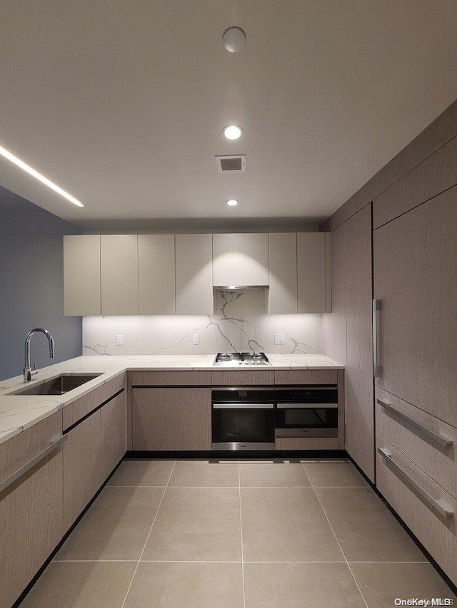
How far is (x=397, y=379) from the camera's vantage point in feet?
7.01

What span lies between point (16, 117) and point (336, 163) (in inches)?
76.8

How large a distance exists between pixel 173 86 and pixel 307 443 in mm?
3047

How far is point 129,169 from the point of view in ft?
7.51

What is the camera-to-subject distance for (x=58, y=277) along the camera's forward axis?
11.6 ft

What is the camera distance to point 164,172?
2.33 meters

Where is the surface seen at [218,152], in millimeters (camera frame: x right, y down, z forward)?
(-62, -983, 2043)

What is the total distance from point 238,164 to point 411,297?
143cm

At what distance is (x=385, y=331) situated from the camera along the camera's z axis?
7.45ft

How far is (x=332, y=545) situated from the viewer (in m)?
1.95

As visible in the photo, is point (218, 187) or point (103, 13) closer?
point (103, 13)

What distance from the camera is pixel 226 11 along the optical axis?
3.52 ft

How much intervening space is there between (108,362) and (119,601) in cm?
213

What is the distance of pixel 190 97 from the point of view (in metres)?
1.50

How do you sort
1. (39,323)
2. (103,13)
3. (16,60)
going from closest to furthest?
(103,13)
(16,60)
(39,323)

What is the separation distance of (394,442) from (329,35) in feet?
7.61

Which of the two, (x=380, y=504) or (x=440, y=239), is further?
(x=380, y=504)

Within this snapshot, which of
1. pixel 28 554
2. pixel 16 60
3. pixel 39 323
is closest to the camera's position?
pixel 16 60

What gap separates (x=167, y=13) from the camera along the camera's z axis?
3.54 feet

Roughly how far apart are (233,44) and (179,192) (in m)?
1.63

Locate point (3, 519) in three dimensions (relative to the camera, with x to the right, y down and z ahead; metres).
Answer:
(-1.00, 0.96, 1.41)

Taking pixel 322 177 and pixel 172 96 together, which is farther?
pixel 322 177

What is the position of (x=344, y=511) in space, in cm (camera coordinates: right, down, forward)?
(84, 151, 229)
